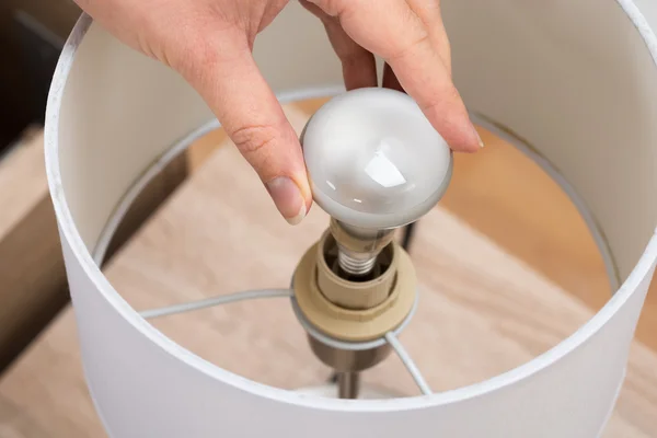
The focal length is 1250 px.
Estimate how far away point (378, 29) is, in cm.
42.9
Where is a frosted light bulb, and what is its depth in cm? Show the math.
Pixel: (375, 159)
Edge pixels: (310, 119), (440, 197)
Apparent size = √((440 - 310)² + (197 - 119)²) = 152 px
Physical size ≈ 5.0 cm
Depth = focal length · physical size / apparent size = 1250 · 5.0 / 152 = 41.1 cm
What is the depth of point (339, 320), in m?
0.49
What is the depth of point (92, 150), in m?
0.45
